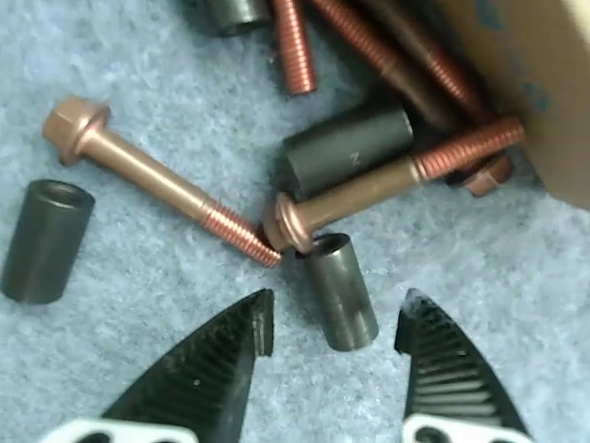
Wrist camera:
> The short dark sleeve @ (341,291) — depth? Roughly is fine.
around 12 cm
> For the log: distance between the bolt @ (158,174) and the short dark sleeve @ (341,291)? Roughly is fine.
around 6 cm
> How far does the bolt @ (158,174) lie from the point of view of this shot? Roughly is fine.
around 12 cm
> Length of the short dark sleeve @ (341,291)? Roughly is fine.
around 4 cm
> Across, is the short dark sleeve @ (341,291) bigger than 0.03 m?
nope
